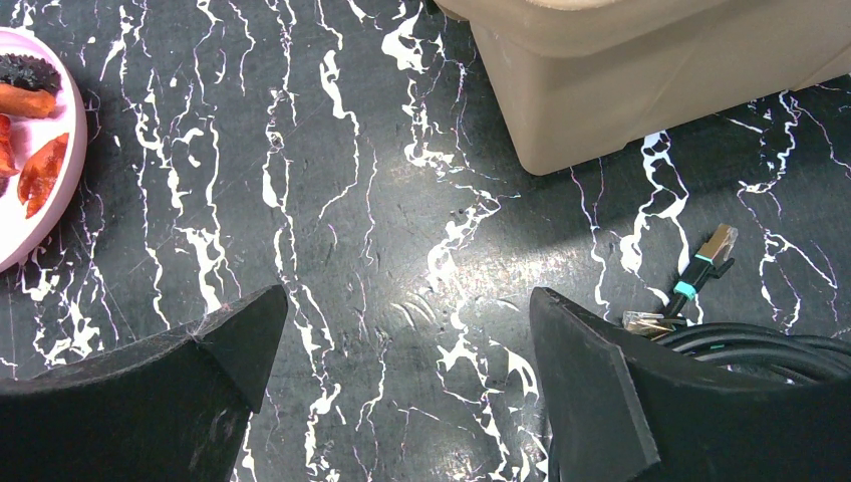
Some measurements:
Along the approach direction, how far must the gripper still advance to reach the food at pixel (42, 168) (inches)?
6
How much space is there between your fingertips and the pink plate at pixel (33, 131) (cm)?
35
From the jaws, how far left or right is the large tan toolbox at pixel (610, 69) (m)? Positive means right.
0.07
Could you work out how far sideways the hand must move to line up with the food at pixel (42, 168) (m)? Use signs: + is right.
-0.26
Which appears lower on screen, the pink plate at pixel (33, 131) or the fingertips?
the fingertips
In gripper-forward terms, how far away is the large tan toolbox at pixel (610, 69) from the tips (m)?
0.06
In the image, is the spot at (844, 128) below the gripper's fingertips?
no
